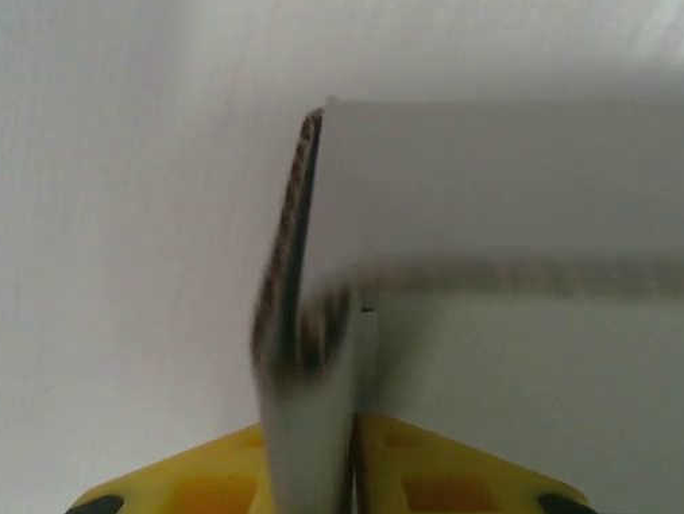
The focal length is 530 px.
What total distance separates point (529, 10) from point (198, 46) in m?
0.052

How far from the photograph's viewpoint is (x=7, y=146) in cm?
9.4

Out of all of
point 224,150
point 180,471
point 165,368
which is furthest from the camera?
point 165,368

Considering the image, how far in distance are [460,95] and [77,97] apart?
2.60 inches

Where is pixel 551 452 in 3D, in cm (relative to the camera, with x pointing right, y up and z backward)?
(4.7, -4.4, -12.3)

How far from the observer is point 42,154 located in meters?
0.094

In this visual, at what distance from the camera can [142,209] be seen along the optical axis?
98mm

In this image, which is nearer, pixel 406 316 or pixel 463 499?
pixel 463 499

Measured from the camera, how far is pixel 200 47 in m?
0.085

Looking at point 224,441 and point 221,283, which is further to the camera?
point 221,283

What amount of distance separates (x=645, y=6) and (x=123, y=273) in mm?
101

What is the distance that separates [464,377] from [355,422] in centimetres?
3.9

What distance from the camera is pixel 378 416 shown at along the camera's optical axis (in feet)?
0.290

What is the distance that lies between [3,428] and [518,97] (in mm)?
135

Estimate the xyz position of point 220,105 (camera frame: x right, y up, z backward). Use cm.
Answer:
(-2.1, 2.6, -8.9)

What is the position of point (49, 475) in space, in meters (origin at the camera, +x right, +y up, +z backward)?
(-0.074, -0.055, -0.129)

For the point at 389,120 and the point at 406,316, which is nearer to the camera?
the point at 389,120

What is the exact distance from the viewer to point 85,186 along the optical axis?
9.7 centimetres

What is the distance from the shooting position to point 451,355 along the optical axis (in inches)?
4.55

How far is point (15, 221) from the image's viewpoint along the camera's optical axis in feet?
0.329

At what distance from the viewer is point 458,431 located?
0.398 ft

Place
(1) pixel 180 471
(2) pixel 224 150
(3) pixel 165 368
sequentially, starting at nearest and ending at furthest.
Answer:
(1) pixel 180 471 < (2) pixel 224 150 < (3) pixel 165 368

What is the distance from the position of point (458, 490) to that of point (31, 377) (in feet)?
0.318
